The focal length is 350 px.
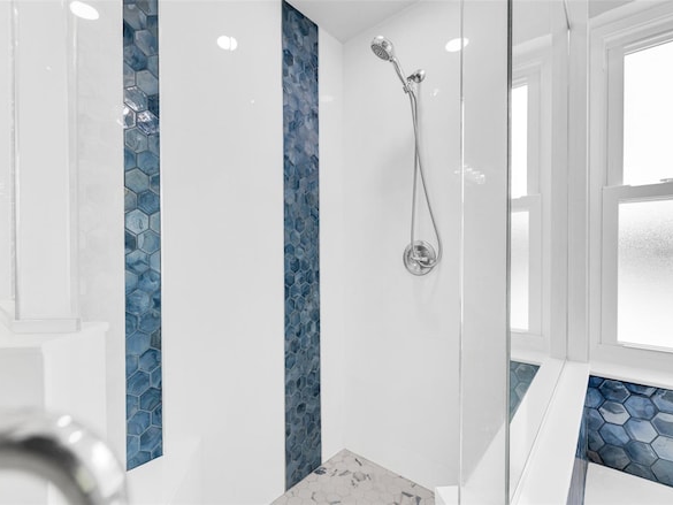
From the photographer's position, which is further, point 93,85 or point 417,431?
point 417,431

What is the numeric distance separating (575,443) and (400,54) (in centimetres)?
158

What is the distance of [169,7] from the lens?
1100 millimetres

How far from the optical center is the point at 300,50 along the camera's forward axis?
159 cm

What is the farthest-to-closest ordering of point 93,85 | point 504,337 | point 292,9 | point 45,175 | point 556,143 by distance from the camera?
point 292,9, point 556,143, point 93,85, point 45,175, point 504,337

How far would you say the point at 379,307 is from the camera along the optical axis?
1.71 m

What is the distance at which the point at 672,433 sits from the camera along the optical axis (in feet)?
4.12

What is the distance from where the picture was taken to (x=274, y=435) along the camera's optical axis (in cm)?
144

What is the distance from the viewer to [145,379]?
1.03 m

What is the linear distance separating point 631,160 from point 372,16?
1.26 m

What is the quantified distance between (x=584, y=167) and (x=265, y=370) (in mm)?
1443

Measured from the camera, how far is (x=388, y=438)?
5.44 ft

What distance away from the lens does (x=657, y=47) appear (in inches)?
54.8

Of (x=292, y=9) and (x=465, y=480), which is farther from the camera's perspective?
(x=292, y=9)

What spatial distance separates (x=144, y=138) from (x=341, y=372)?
1382 mm

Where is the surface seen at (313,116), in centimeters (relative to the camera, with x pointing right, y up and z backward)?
(-11, 65, -167)

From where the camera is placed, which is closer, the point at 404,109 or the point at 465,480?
the point at 465,480

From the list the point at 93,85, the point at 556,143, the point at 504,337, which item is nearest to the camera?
the point at 504,337

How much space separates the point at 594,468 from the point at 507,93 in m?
1.52

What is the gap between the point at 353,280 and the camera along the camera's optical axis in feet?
5.97

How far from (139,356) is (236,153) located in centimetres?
77

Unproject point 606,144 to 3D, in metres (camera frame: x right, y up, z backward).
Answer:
(1.11, 0.44, -1.47)

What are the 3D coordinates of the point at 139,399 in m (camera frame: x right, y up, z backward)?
(-0.58, -0.43, -1.02)
